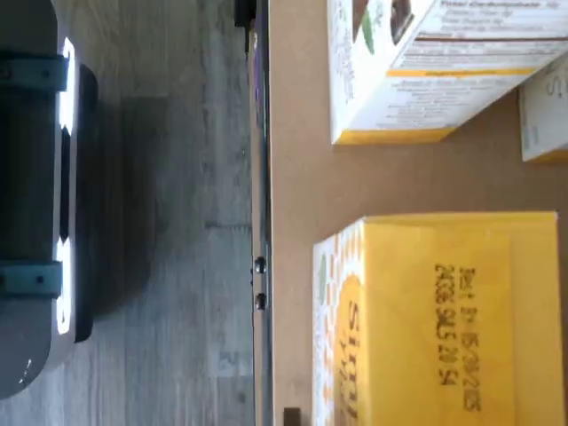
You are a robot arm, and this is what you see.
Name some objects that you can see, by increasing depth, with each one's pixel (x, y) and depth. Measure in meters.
white and yellow box: [400, 70]; 0.162 m
white and yellow box: [544, 97]; 0.241 m

